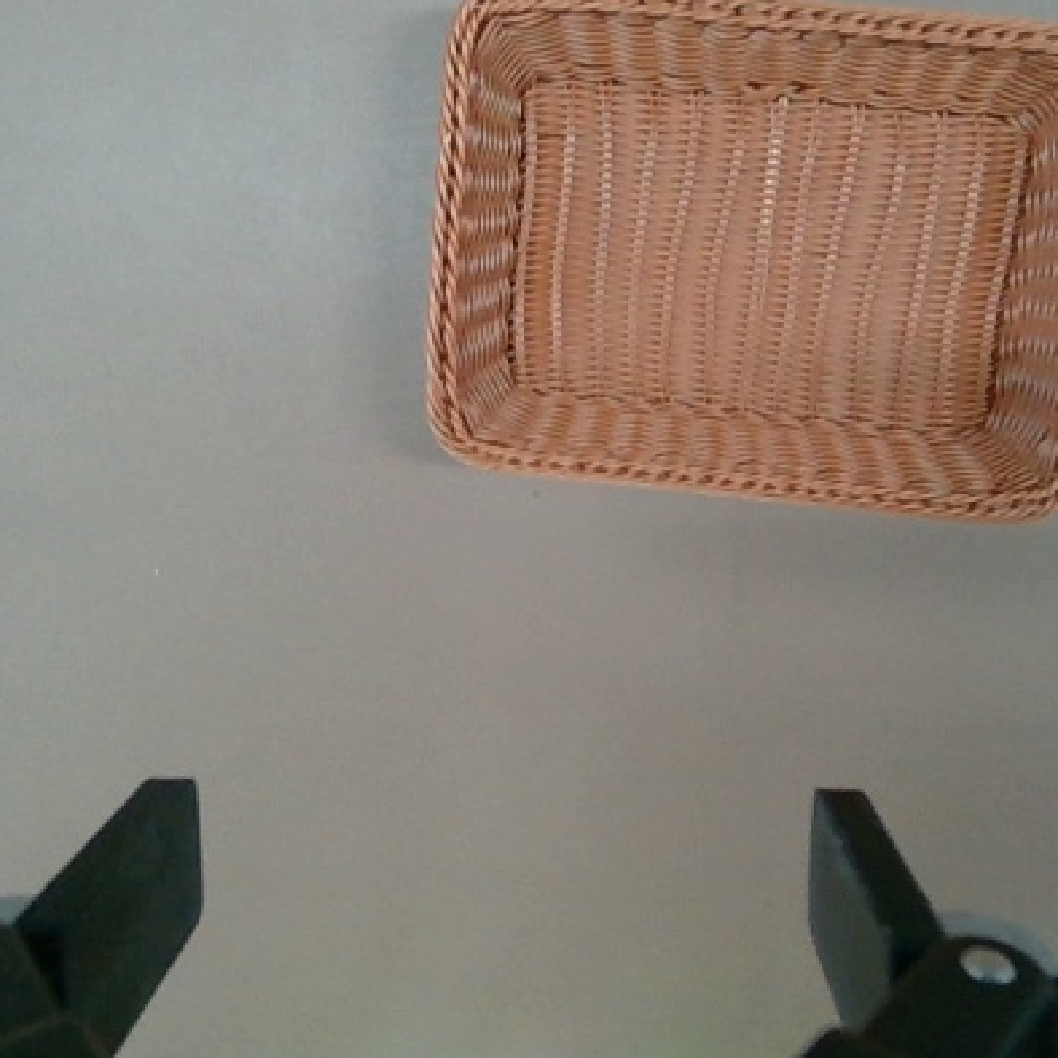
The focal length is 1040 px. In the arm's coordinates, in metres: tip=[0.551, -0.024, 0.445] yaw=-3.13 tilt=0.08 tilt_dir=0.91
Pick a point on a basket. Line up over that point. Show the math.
Basket: at (468, 202)
Where the gripper would land: (588, 461)
Offset right in the image ≈ -0.059 m
Offset up in the image ≈ 0.135 m
Image right, in the arm's axes = (cos(yaw), sin(yaw)) = (cos(-3.13), sin(-3.13)) = (-1.000, -0.012)
Image up, in the arm's axes = (-sin(yaw), cos(yaw)) = (0.012, -1.000)
Move = offset right · image right + offset up · image up = -0.059 · (-1.000, -0.012) + 0.135 · (0.012, -1.000) = (0.061, -0.134) m
New position = tip + move = (0.551, -0.024) + (0.061, -0.134) = (0.612, -0.158) m
Distance to move = √(0.061² + (-0.134)²) = 0.147 m
Lined up before the move (within 0.02 m)? 0.147 ≥ 0.02, so no
